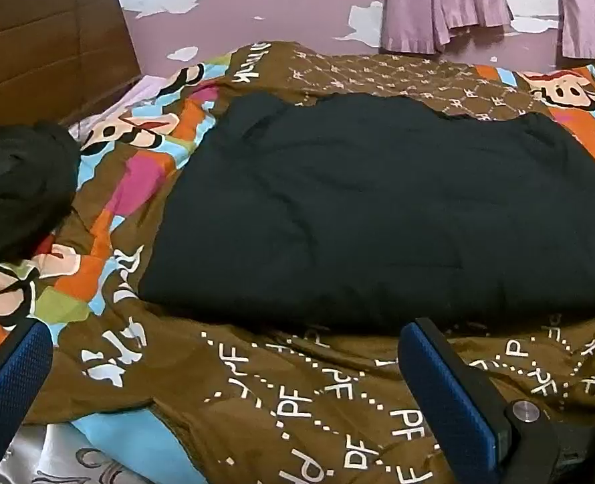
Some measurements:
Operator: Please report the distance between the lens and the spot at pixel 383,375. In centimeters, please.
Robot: ~35.6 cm
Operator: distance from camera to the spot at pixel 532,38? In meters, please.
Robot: ~1.265 m
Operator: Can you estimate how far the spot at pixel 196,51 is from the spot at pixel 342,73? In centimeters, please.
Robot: ~64.6 cm
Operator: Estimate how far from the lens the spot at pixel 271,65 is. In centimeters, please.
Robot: ~107.8 cm
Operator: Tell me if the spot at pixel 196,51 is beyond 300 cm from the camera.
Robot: No
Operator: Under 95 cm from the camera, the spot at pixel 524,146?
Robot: Yes
